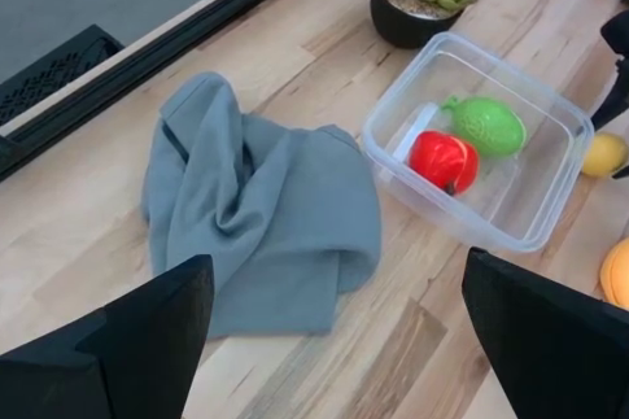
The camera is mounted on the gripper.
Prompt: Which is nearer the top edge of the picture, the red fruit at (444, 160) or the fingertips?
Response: The red fruit at (444, 160).

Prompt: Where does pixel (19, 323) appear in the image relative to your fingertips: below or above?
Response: Below.

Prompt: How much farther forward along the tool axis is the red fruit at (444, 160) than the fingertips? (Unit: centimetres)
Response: ~24.7 centimetres.

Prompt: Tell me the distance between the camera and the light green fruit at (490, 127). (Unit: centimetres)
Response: ~39.2 centimetres.

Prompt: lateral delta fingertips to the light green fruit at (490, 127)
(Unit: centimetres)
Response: Right by 17.0 centimetres.

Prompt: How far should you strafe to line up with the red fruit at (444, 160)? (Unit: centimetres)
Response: Right by 11.3 centimetres.

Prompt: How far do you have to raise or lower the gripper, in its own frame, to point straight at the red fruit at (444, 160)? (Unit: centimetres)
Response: Down by 3.5 centimetres.

